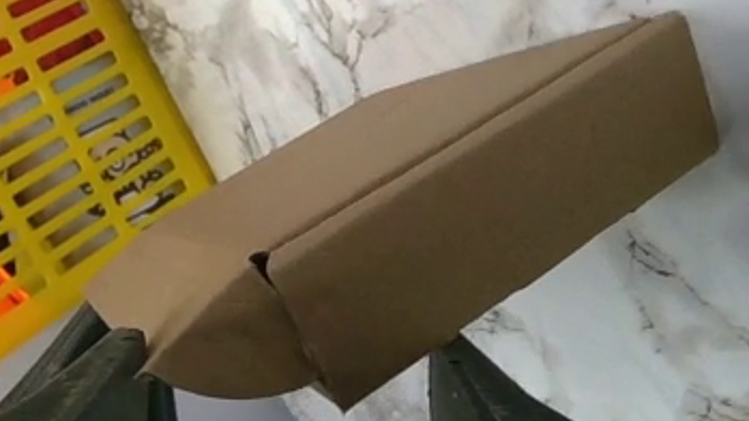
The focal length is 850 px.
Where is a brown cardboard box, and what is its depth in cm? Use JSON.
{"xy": [342, 256], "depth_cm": 12.5}
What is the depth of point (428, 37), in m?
0.215
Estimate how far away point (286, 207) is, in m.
0.146
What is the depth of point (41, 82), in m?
0.476
